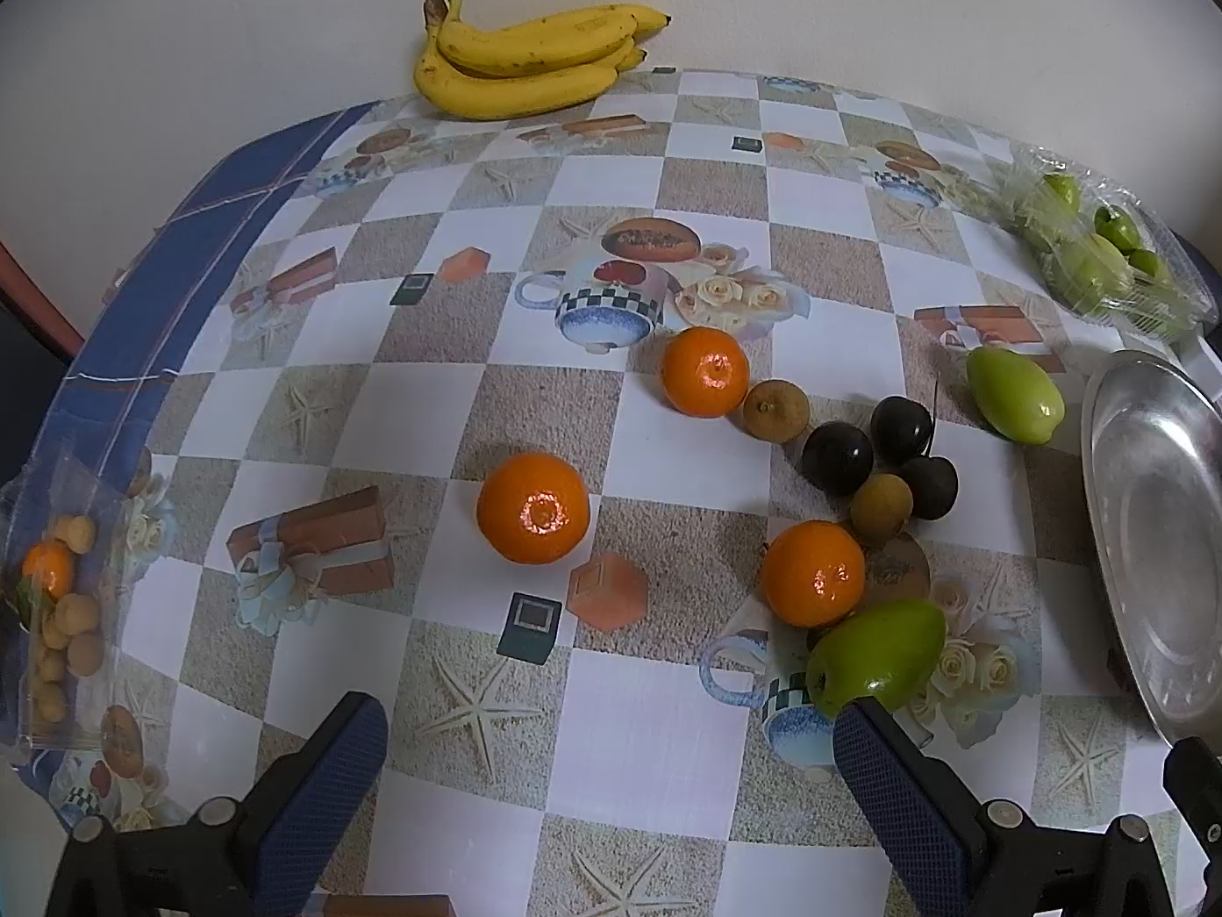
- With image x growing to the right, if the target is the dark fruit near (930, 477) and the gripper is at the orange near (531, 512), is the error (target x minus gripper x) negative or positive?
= positive
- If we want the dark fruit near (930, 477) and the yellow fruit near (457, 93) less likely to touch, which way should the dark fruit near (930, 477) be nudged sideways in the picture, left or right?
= right
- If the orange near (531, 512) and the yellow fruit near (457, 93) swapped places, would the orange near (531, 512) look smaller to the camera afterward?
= yes
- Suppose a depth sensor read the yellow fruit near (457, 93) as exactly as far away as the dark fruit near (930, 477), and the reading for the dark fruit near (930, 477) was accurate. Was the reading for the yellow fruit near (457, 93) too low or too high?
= too low
